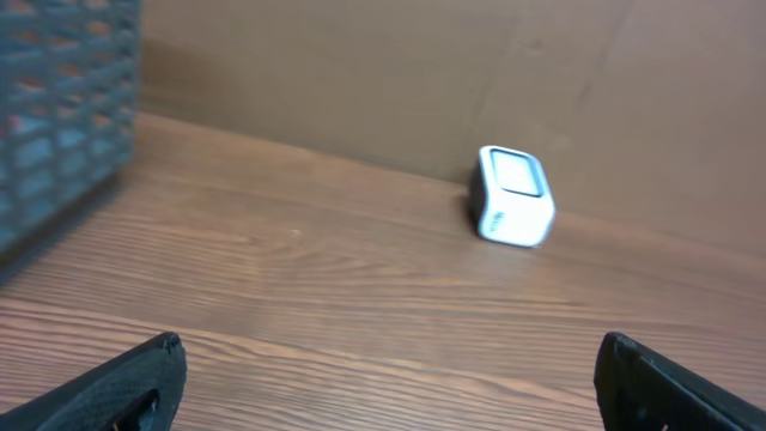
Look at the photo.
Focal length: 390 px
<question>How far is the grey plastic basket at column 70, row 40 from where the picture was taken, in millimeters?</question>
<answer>269</answer>
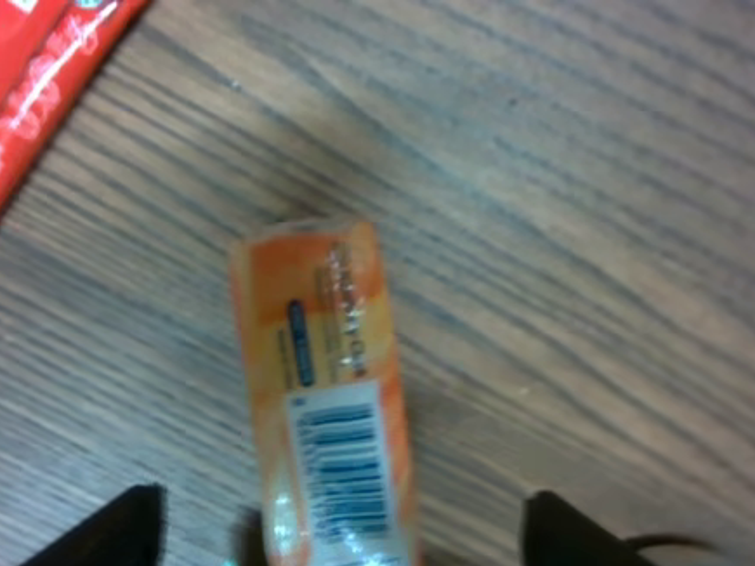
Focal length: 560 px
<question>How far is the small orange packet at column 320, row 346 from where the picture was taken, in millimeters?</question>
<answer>96</answer>
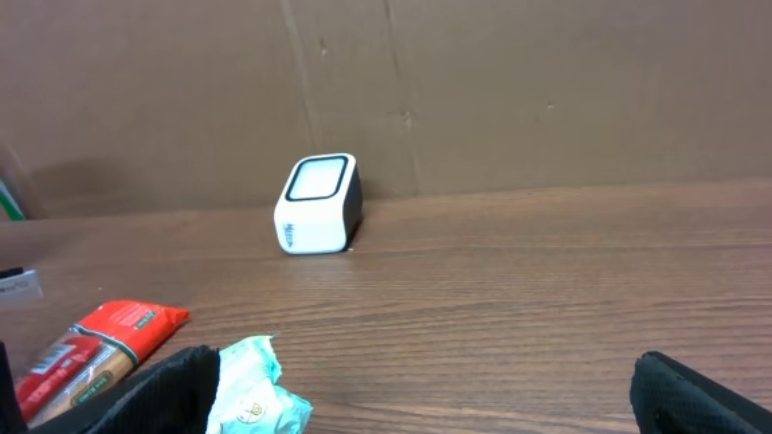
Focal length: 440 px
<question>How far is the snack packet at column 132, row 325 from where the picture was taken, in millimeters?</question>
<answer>402</answer>
